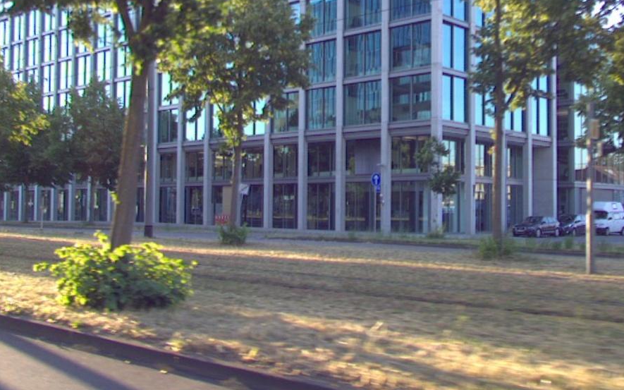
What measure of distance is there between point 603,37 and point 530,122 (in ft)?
129

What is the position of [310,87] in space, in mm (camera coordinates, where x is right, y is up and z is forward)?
(-28, 3594, 24246)

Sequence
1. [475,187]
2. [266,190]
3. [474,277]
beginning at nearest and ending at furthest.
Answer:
1. [474,277]
2. [475,187]
3. [266,190]

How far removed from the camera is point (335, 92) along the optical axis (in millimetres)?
51564

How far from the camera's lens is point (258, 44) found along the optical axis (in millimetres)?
21605

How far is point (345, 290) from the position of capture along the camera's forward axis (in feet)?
36.1

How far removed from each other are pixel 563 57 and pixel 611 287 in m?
7.64

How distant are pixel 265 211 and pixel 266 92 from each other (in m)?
34.1

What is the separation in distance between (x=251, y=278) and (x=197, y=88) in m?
12.6

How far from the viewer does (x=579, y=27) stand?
50.3 ft

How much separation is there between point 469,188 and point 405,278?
121ft

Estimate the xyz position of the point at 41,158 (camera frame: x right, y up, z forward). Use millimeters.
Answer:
(-22250, 2946, 58402)

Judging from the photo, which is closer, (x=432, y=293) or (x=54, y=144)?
(x=432, y=293)

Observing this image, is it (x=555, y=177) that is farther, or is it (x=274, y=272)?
(x=555, y=177)

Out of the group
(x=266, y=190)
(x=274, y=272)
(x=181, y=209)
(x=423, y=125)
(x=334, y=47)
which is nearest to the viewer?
(x=274, y=272)

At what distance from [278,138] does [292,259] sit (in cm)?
3765

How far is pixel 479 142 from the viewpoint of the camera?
52.2 meters

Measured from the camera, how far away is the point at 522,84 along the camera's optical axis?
17617 mm

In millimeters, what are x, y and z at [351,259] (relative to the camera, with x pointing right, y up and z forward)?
(1049, -1636, 18537)

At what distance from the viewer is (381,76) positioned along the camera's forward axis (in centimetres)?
4882

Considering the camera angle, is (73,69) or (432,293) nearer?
(432,293)

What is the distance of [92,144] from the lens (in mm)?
53096

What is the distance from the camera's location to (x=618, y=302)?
9420mm
